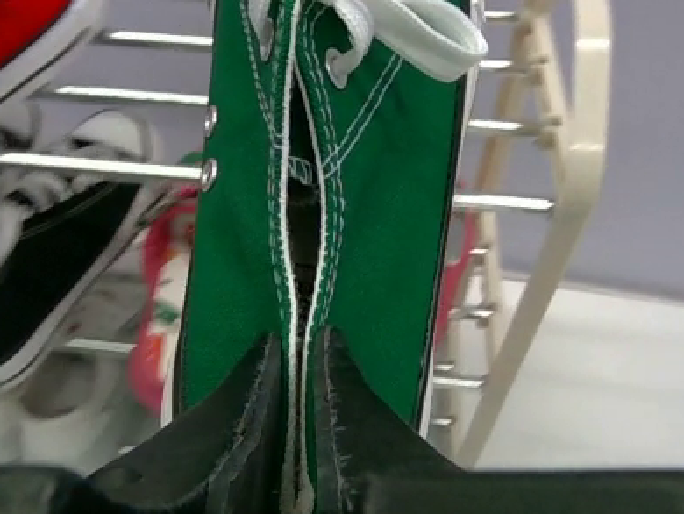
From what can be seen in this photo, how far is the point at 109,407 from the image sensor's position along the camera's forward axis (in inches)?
21.08

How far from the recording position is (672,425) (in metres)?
0.653

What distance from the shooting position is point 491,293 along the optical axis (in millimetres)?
491

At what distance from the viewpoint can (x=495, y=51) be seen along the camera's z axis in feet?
1.913

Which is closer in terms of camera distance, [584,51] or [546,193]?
[584,51]

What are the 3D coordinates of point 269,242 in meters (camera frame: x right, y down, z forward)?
(-0.016, -0.003, 0.151)

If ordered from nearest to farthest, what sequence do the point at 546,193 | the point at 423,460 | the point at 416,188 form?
the point at 423,460, the point at 416,188, the point at 546,193

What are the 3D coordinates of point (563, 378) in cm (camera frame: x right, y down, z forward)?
(21.6, 11.8, 68.0)

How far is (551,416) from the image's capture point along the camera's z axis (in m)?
0.651

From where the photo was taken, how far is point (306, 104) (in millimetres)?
156

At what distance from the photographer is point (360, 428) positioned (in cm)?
8.9

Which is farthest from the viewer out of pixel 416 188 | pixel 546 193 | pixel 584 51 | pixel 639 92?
pixel 546 193

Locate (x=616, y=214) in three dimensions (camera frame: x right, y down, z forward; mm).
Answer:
(269, -41, 686)

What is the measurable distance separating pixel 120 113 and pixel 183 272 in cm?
18.3

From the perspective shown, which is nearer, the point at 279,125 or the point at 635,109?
the point at 279,125

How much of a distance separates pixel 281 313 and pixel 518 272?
0.655 meters

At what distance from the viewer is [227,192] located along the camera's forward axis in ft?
0.530

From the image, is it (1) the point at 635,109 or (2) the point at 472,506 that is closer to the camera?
(2) the point at 472,506

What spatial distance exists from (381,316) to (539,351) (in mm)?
577

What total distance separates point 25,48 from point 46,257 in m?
0.144

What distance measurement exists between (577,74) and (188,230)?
0.838 ft

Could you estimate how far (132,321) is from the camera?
19.24 inches

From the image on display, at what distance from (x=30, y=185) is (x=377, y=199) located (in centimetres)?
35.1
